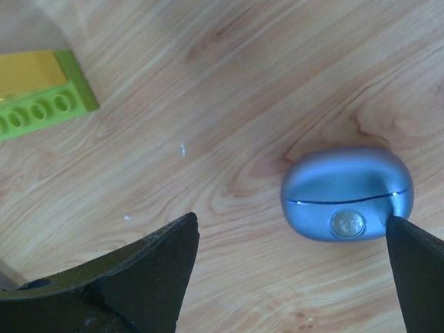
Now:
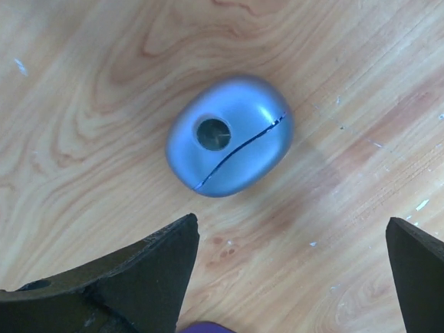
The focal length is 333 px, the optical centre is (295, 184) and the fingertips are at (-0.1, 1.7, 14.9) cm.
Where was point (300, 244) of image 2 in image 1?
out of view
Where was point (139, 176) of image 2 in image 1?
[250, 249]
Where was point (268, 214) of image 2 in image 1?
[354, 305]
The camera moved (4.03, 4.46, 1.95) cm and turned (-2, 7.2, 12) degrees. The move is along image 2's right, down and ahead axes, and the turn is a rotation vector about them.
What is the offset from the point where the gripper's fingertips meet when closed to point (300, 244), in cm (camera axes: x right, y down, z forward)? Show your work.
Same point in image 1: out of view, so can't triangulate
Estimated depth ≈ 20.7 cm
Right of the camera = (x - centre x) * depth / focal length = (300 - 295) * 20.7 / 333 = 0.3 cm
Down from the camera = (y - centre y) * depth / focal length = (244 - 184) * 20.7 / 333 = 3.7 cm
From the fingertips = (right, down, depth) - fingertips = (0.3, 3.7, 20.7) - (-0.1, 1.7, 14.9) = (0.4, 2.0, 5.8) cm
Is that point where the fingertips would close? no
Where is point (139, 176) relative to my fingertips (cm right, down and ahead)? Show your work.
Same point in image 1: (250, 249)
Lens distortion: small
Without the rotation = (250, 249) rotated by (2, -7.2, -12) degrees = (221, 251)
Shift in x = 221 - 139 = 82 px
Pixels from centre = 221 - 295 = -74 px
Depth = (focal length * move right - pixels from centre * move ahead) / shift = (333 * 4.03 - (-74) * 1.95) / 82 = (1341.99 - (-144.3)) / 82 = 1486.29 / 82 = 18.1 cm
Right of the camera = (x - centre x) * depth / focal length = (139 - 295) * 18.1 / 333 = -8.5 cm
Down from the camera = (y - centre y) * depth / focal length = (176 - 184) * 18.1 / 333 = -0.4 cm
From the fingertips = (right, down, depth) - fingertips = (-8.5, -0.4, 18.1) - (-0.1, 1.7, 14.9) = (-8.4, -2.1, 3.2) cm
Is that point where the fingertips would close? no
